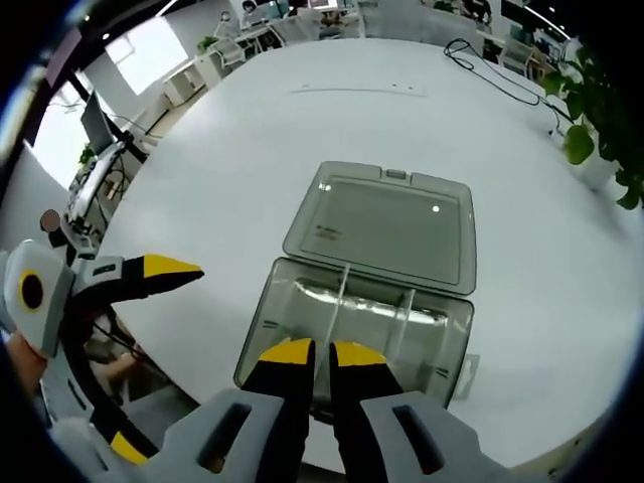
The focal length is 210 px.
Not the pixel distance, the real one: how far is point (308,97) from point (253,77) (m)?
Around 0.349 m
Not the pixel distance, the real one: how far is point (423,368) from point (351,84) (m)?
Around 0.495 m
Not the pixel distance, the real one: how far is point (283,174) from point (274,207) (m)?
Around 0.054 m
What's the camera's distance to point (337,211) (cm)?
Around 19.8 cm
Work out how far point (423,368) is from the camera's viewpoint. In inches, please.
Around 5.8 in
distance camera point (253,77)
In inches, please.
Around 20.0 in
